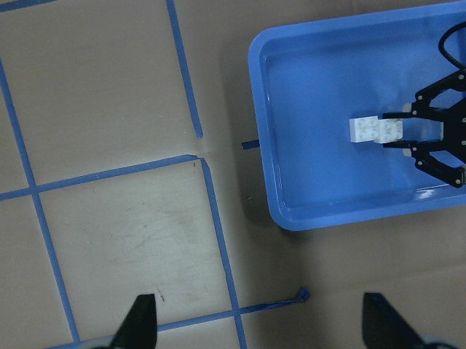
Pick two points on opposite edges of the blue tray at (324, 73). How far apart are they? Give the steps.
Physical span: about 26.6 cm
Edge pixels: (354, 16), (382, 217)
Span in pixels = sqrt((382 - 354)^2 + (217 - 16)^2) = 203 px
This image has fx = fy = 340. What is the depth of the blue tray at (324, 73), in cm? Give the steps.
Depth = focal length * physical span / span in pixels = 340 * 26.6 / 203 = 44.6 cm
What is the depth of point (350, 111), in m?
0.471
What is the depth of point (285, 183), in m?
0.481
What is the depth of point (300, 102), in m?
0.467
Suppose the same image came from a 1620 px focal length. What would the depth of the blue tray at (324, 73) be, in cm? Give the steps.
Depth = focal length * physical span / span in pixels = 1620 * 26.6 / 203 = 212.3 cm
